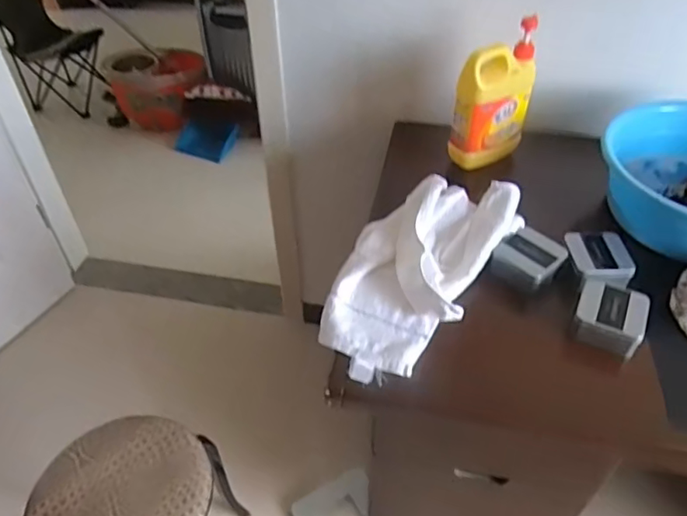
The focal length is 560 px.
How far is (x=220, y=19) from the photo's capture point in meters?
2.538

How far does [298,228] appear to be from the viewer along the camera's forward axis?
1580 mm

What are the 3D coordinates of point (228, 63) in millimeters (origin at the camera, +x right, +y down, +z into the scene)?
(-517, -872, 2507)

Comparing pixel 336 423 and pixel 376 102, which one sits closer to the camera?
pixel 376 102

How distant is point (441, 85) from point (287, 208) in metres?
0.556

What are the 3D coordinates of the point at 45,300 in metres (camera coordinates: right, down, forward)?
(-0.995, 0.141, 1.868)

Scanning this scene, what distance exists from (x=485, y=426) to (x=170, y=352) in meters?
1.268

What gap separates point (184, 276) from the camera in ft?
6.670

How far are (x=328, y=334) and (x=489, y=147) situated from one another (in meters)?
0.511

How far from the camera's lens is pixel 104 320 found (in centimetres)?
185.7

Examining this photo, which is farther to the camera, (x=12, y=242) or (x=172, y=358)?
(x=172, y=358)

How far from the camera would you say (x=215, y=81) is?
2.543 m

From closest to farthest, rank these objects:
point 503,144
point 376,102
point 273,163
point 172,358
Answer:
point 503,144 < point 376,102 < point 273,163 < point 172,358

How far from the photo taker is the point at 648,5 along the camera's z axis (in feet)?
5.164

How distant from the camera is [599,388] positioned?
2.645 ft

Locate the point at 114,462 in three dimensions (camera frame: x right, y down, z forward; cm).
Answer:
(-40.5, 36.2, 99.0)

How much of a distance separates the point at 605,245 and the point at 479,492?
0.494m

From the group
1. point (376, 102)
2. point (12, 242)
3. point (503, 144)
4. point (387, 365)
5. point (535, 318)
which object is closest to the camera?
point (387, 365)

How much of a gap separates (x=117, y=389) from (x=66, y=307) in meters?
0.318

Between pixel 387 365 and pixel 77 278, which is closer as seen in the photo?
pixel 387 365

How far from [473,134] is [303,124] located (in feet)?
1.544

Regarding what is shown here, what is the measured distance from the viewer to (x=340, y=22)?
1.194 metres

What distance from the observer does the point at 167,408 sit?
1.857 m
